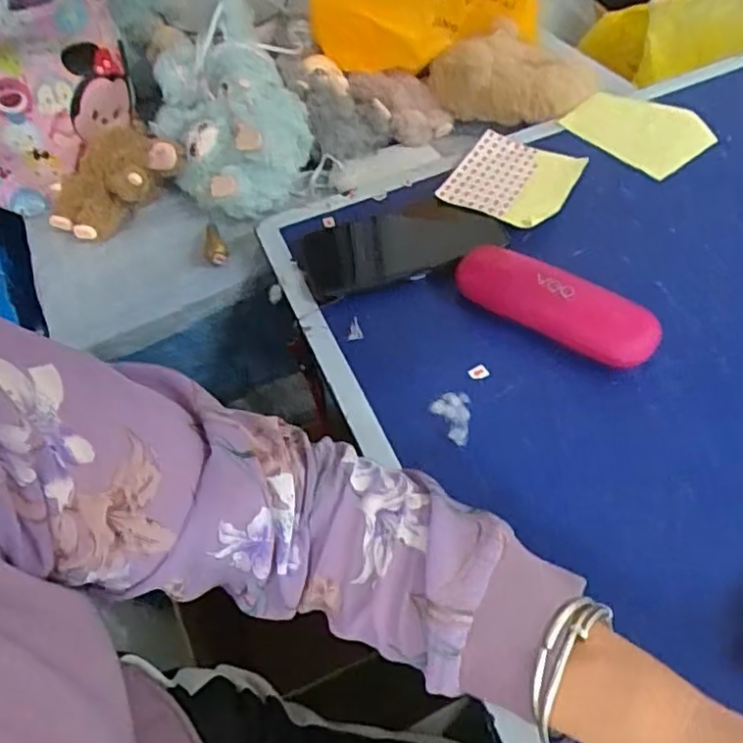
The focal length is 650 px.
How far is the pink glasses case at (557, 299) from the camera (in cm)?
48.0
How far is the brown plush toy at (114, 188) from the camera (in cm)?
63.5
